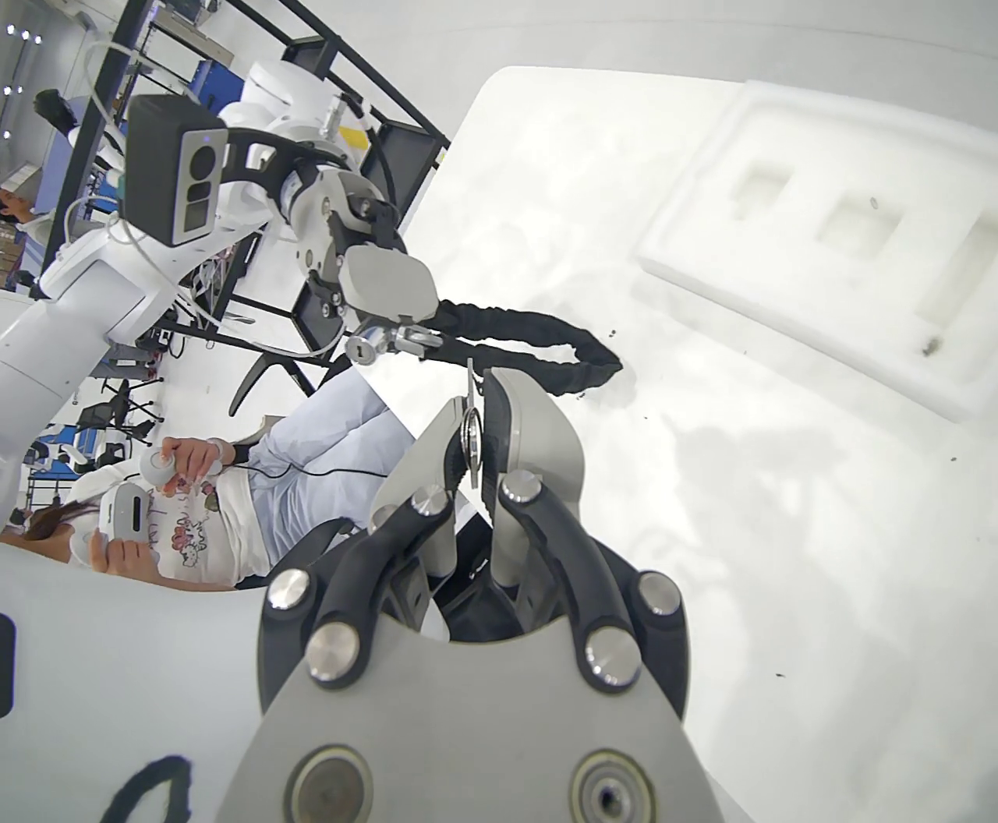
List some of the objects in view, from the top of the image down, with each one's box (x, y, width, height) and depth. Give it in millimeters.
1. black office chair: [228, 352, 124, 65], 966 mm
2. black office chair: [76, 380, 88, 66], 3130 mm

